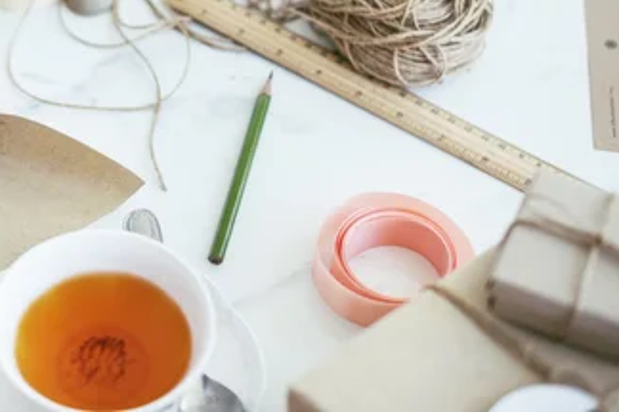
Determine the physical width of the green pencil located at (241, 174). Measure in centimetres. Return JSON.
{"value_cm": 0.7}
